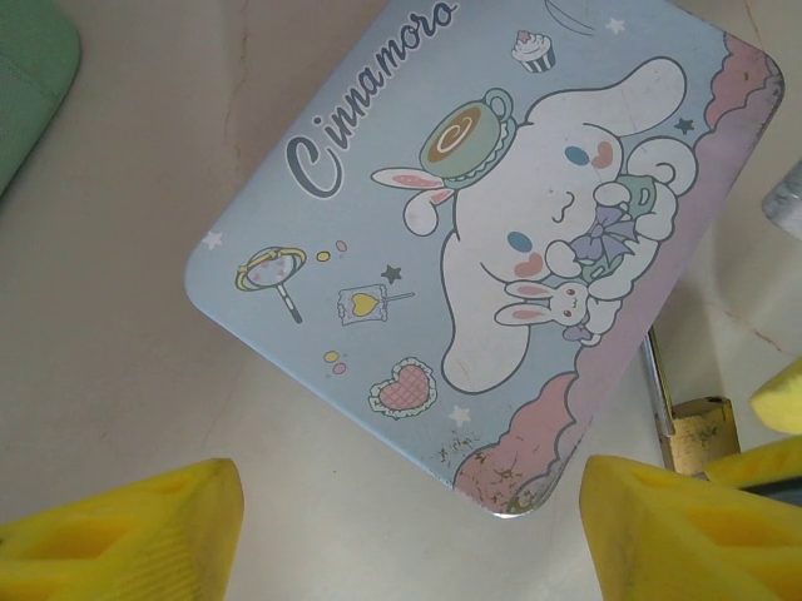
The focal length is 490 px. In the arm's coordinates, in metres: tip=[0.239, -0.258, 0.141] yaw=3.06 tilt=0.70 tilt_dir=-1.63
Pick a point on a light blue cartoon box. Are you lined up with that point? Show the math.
Light blue cartoon box: at (501, 213)
Going straight down, the gripper lands at: (414, 459)
Offset right in the picture ≈ 0.028 m
Offset up in the picture ≈ 0.074 m
Picture right, in the arm's axes = (cos(yaw), sin(yaw)) = (cos(3.06), sin(3.06)) = (-0.997, 0.082)
Picture up, in the arm's axes = (-sin(yaw), cos(yaw)) = (-0.082, -0.997)
Move = offset right × picture right + offset up × picture up = 0.028 × (-0.997, 0.082) + 0.074 × (-0.082, -0.997) = (-0.034, -0.071) m
Goal = tip + move = (0.239, -0.258) + (-0.034, -0.071) = (0.205, -0.329) m
Distance to move = √((-0.034)² + (-0.071)²) = 0.079 m
Lined up (within 0.02 m)? 0.079 ≥ 0.02, so no
